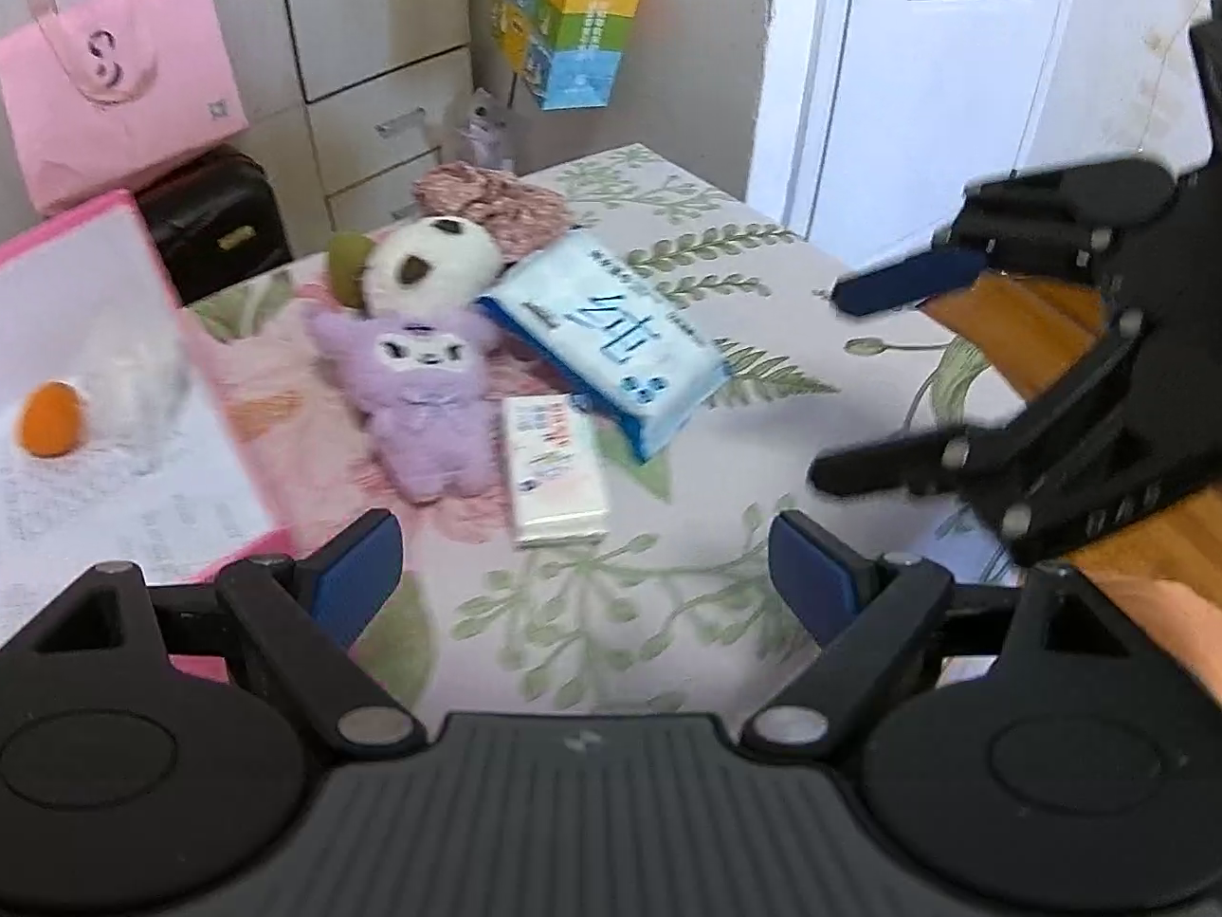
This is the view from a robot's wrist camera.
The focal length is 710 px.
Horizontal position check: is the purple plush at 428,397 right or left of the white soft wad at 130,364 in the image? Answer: right
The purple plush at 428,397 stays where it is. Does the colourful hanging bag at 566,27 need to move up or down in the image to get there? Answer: down
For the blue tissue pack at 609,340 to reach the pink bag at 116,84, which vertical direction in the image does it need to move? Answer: up
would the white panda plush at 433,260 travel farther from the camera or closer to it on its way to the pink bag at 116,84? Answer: farther
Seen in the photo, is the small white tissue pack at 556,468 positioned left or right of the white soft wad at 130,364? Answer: right
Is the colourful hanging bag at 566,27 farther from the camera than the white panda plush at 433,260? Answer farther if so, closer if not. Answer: farther
